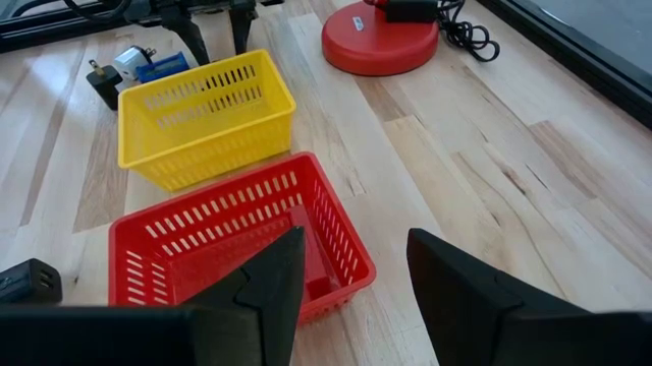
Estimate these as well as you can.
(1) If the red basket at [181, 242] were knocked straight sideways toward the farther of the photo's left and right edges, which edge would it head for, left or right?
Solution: right
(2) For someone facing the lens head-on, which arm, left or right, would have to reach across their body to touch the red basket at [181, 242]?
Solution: left
